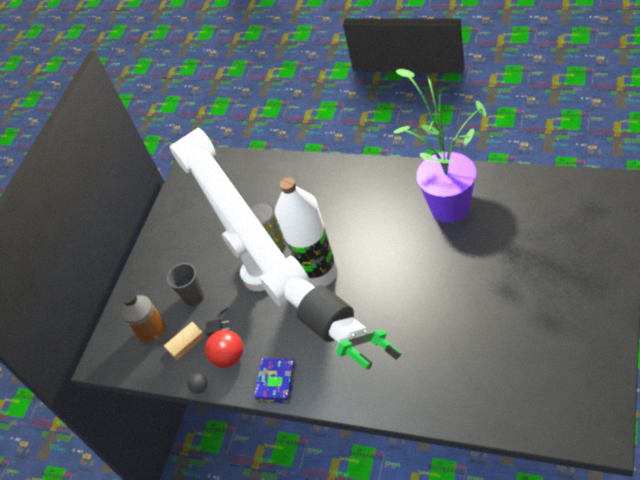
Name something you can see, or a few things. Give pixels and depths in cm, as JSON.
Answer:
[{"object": "bottle", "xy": [143, 318], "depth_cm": 175.8}, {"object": "box", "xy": [184, 341], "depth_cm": 179.7}]

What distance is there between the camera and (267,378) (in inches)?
66.59

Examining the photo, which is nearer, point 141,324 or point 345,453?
point 141,324

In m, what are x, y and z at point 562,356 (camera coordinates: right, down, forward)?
(0.480, 0.231, 1.619)

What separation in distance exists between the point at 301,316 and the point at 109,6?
323.6 cm

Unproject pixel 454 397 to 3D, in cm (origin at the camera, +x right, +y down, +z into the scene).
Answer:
(26.5, 31.1, 161.3)

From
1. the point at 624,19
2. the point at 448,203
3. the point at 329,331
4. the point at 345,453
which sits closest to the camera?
the point at 329,331

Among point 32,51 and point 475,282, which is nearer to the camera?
point 475,282

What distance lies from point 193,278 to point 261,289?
15.7 cm

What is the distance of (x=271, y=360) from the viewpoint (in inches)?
67.54

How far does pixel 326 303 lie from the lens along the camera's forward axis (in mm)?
1398

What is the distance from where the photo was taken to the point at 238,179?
2095 millimetres

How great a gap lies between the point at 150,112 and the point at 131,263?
175.2 cm

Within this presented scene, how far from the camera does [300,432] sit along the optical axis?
2534 millimetres

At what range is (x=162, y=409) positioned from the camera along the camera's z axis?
2.510m

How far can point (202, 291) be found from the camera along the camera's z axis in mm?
1875

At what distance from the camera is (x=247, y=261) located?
5.908ft

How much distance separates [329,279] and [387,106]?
1.649 m
